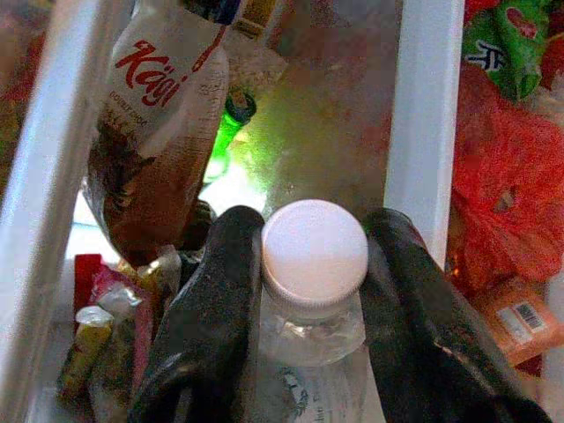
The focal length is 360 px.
Which lies at the greater depth: point [322, 211] or point [246, 283]? -> point [322, 211]
What's the spatial distance between point [81, 93] and point [534, 71]? Use centimeters. Digits only. -> 29.0
Say the depth of point [395, 278]. Use centimeters. Digits only. -> 7.1
